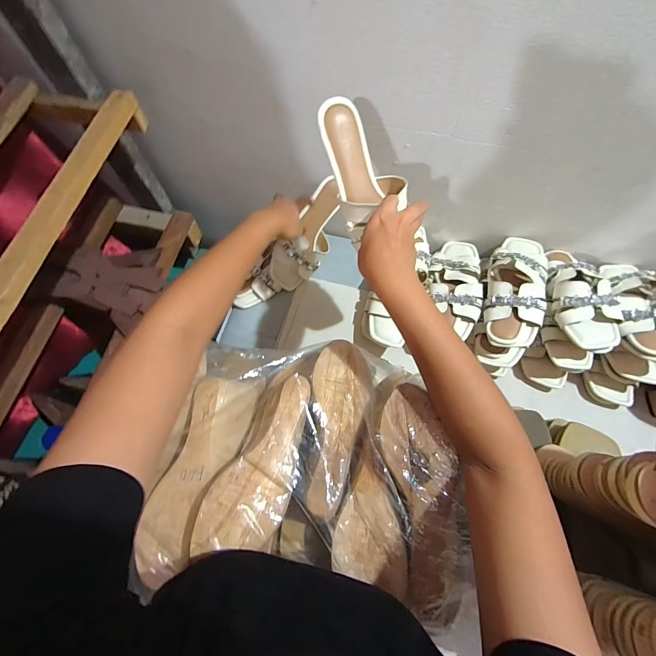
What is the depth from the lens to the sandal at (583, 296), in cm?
55.8
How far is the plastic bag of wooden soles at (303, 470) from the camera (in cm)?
36.4
